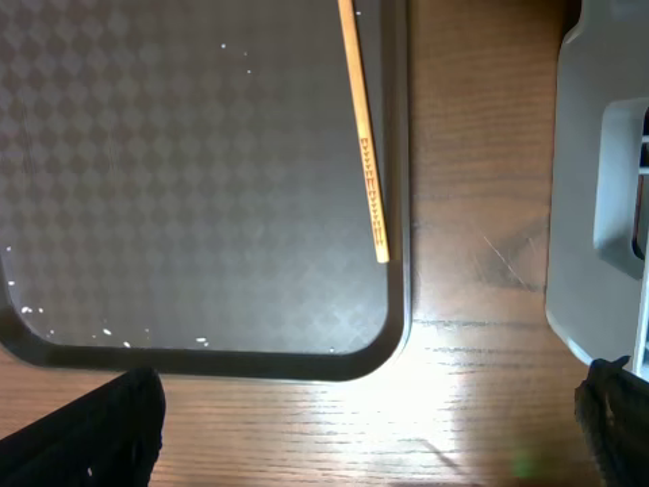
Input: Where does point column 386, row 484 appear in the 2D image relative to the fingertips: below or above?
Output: below
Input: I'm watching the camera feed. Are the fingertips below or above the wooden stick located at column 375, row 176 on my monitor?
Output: below
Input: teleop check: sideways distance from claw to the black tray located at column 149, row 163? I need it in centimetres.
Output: left 13.4
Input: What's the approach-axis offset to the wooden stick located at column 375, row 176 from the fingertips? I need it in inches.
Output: 6.9
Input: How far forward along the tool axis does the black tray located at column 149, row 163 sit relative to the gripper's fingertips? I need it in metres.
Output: 0.194
